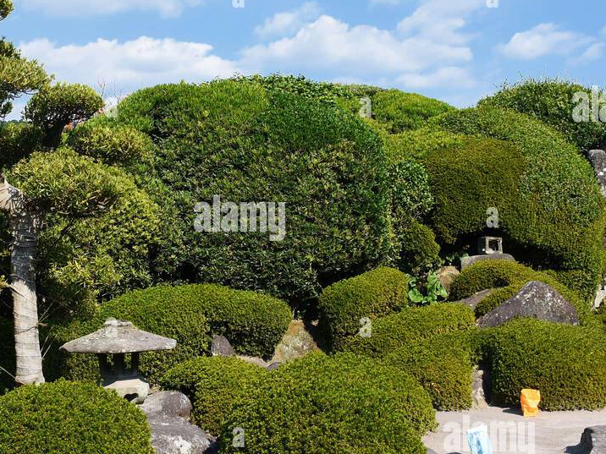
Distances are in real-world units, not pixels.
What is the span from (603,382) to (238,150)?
7.03 m

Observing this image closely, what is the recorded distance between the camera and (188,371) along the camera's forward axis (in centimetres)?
1017

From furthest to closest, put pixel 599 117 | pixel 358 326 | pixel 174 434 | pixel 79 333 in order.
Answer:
pixel 599 117 → pixel 358 326 → pixel 79 333 → pixel 174 434

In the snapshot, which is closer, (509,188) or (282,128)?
(282,128)

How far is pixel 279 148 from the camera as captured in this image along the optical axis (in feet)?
46.1

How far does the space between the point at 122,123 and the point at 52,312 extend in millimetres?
4000

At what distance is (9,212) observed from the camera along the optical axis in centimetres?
937

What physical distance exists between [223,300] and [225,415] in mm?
3274

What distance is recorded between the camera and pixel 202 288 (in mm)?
12485

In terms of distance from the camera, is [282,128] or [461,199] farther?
[461,199]

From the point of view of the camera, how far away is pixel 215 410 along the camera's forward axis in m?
9.60

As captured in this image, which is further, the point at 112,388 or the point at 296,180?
the point at 296,180

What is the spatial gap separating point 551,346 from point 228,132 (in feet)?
21.4

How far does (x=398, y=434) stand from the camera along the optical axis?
292 inches

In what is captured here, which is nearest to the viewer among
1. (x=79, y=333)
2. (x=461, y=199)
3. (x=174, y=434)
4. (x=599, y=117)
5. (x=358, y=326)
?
(x=174, y=434)

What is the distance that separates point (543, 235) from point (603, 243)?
357 centimetres

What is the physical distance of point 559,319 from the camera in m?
14.2

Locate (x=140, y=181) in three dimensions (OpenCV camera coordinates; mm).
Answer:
(-2879, -813, 13500)

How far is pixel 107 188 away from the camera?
9.55 m

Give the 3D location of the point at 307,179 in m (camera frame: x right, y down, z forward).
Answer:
(0.07, -0.86, 14.04)

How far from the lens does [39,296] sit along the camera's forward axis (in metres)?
11.4

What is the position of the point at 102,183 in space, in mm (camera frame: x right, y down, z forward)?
(-2501, -541, 9464)

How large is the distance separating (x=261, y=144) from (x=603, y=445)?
781 centimetres
